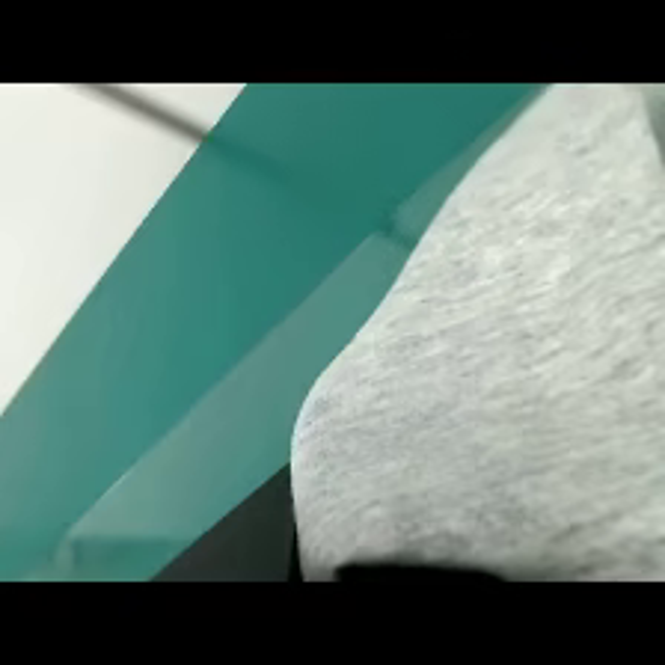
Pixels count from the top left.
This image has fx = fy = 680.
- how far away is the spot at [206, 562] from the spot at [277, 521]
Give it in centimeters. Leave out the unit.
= 2
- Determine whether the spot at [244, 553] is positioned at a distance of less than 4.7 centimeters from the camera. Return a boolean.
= false
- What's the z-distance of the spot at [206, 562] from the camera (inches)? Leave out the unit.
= 4
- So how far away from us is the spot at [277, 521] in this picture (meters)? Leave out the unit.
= 0.13
